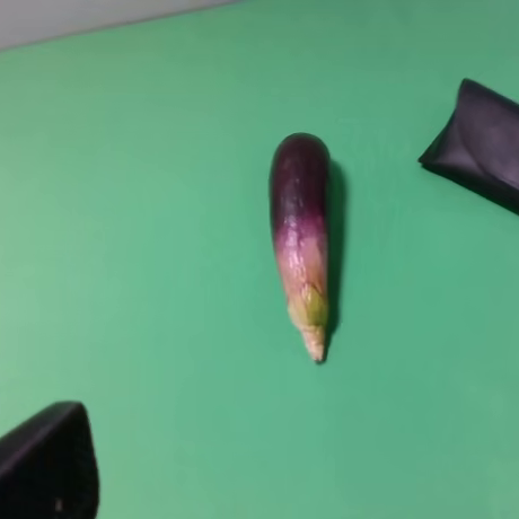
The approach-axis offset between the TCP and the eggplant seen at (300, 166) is 0.34 meters.
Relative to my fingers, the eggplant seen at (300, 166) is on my left.
